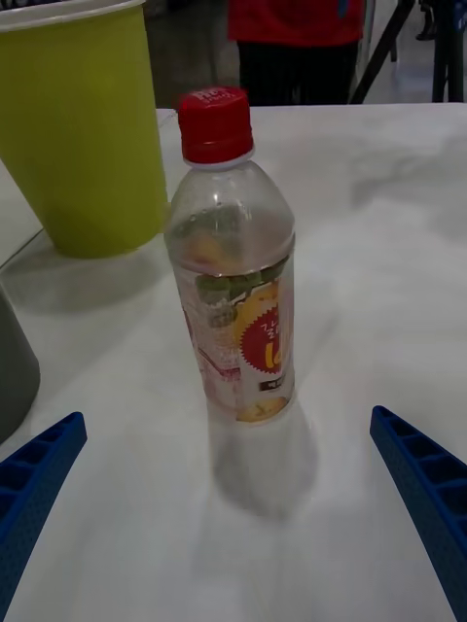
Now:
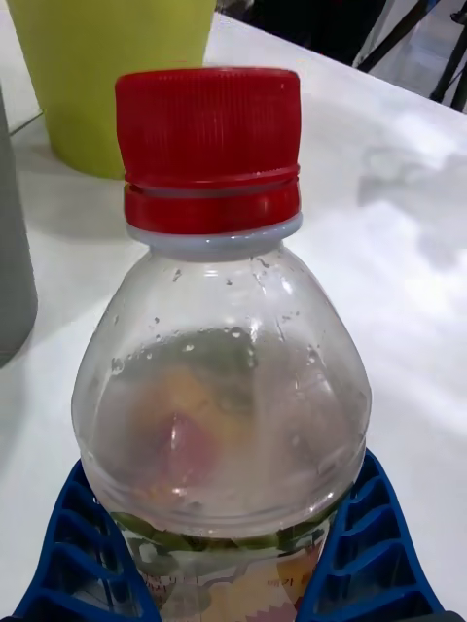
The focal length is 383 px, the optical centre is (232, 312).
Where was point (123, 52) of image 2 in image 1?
[75, 140]
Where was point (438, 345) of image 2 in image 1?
out of view
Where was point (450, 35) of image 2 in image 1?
[432, 57]
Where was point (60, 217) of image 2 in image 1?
[63, 299]
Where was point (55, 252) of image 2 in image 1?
[58, 329]
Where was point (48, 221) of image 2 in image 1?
[52, 305]
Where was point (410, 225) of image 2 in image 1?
[417, 209]
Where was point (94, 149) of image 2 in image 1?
[84, 233]
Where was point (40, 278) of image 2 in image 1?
[44, 355]
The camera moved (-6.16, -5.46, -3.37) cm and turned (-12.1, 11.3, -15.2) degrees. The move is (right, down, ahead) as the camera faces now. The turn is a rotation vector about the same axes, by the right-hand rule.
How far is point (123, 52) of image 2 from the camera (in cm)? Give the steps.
Same point in image 1: (75, 140)
Lens distortion: small
Corrected for the turn = (75, 140) rotated by (12.1, -11.3, 15.2) degrees = (24, -54)
Parallax in y = -54 − 52 = -106 px
Pixels from centre = -54 − 312 = -366 px
Depth = (focal length × move down − pixels from centre × move ahead) ÷ parallax = (383 × (-5.46) − (-366) × (-3.37)) ÷ (-106) = (-2091.18 − 1233.42) ÷ (-106) = -3324.6 ÷ (-106) = 31.4 cm
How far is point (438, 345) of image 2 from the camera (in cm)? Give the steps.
Same point in image 1: out of view, so can't triangulate
Depth by eye ≈ 39.1 cm
